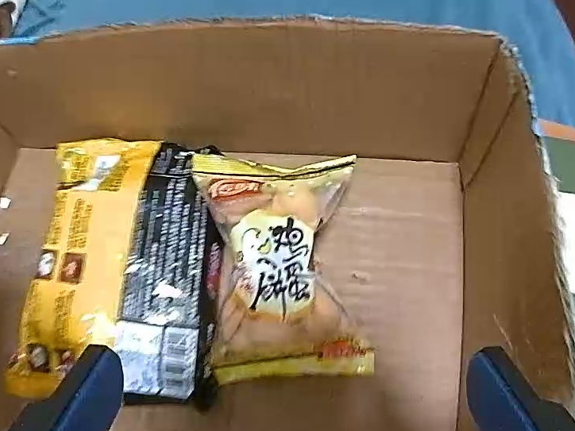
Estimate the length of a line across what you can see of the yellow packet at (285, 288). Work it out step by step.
True size ≈ 10.6 cm
Edges: (274, 167), (293, 374)
Size in the image = √((293 − 274)² + (374 − 167)²) = 208 px
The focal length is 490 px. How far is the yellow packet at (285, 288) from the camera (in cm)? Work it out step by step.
Distance from the camera = focal length × true size ÷ size in the image = 490 × 10.6 ÷ 208 = 25.0 cm
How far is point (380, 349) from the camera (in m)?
0.242
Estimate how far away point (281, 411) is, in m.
0.240
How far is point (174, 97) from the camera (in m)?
0.264
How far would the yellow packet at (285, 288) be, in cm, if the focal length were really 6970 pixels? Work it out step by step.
Distance from the camera = focal length × true size ÷ size in the image = 6970 × 10.6 ÷ 208 = 355.2 cm
